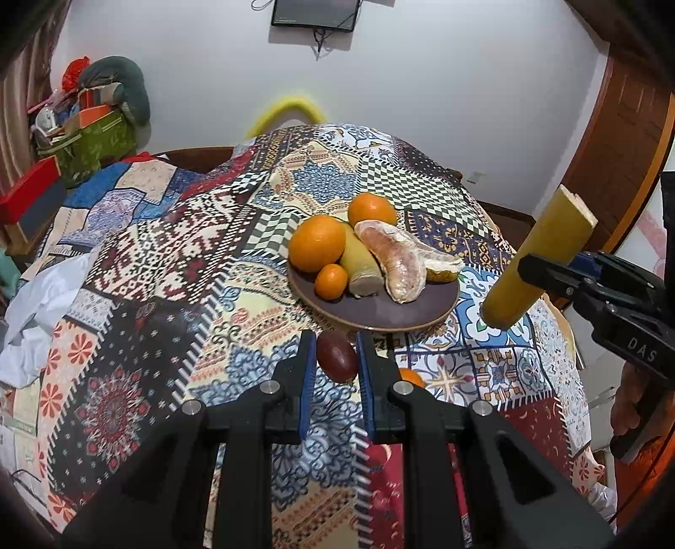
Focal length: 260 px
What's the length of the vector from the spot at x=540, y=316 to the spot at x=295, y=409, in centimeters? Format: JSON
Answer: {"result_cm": 39.7}
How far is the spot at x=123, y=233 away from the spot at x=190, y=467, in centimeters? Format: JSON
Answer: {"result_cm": 34.5}
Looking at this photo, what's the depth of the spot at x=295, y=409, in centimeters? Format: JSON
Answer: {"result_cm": 7.2}
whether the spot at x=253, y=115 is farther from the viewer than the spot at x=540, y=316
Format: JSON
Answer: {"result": true}
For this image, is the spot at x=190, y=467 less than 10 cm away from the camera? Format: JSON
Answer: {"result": true}
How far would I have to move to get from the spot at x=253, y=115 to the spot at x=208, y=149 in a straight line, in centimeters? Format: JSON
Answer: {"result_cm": 62.0}
